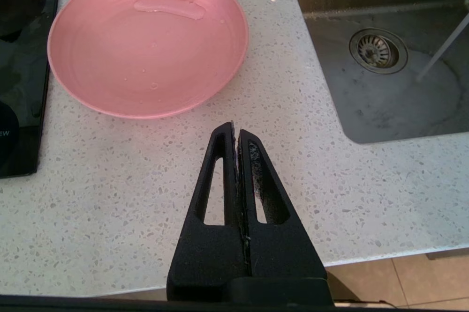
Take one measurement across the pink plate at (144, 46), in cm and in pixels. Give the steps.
Physical size ≈ 20.3 cm
Opposite edges: (48, 46), (246, 46)
Size in pixels = 246 − 48 = 198 px
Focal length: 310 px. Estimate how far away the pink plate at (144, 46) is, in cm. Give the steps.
Depth = focal length × physical size / size in pixels = 310 × 20.3 / 198 = 31.8 cm
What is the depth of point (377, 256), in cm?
24.5
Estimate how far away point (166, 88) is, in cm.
31.5
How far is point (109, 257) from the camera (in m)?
0.245
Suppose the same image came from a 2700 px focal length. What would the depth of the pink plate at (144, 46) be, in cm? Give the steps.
Depth = focal length × physical size / size in pixels = 2700 × 20.3 / 198 = 276.8 cm
